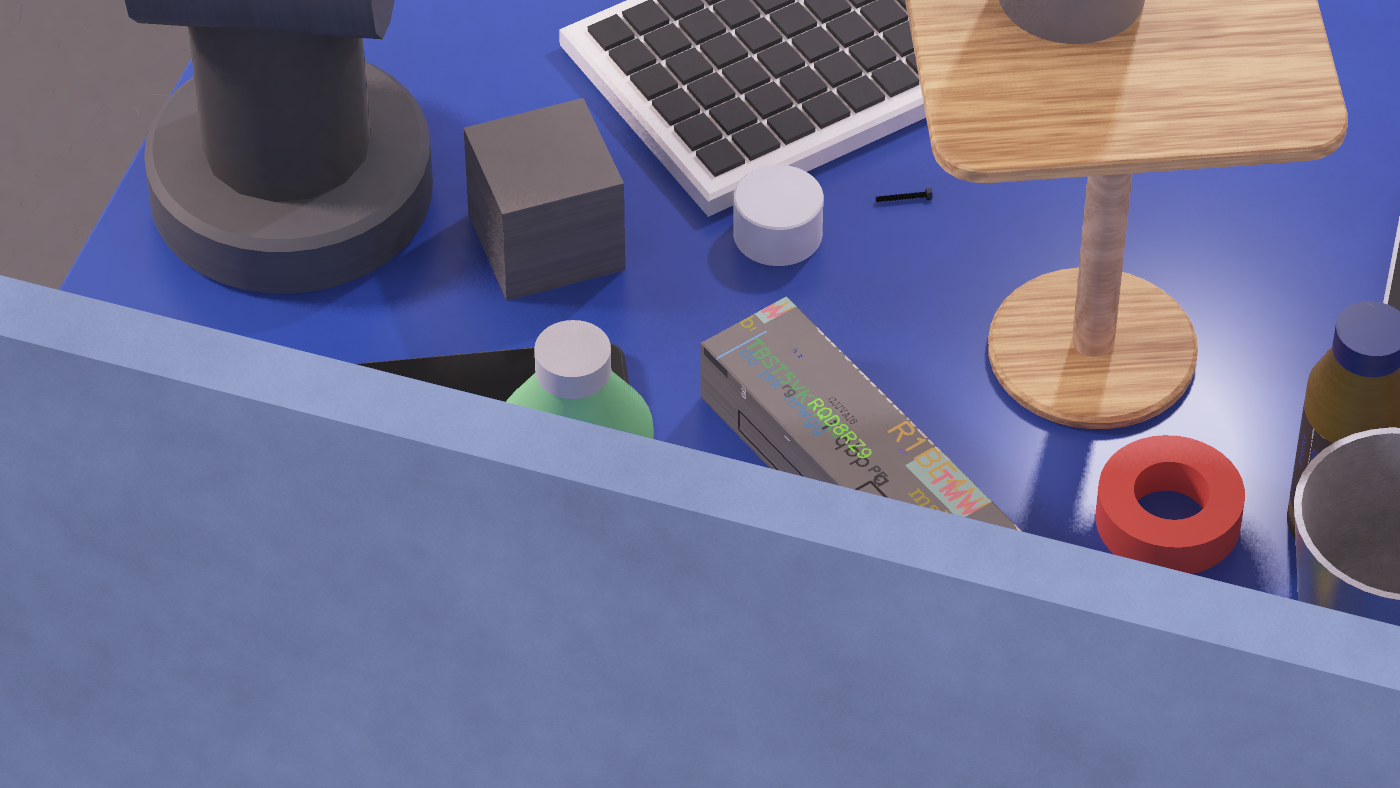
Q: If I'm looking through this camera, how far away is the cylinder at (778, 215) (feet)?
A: 6.5 feet.
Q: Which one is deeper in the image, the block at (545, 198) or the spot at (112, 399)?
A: The block at (545, 198).
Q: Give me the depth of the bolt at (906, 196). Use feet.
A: 6.7 feet.
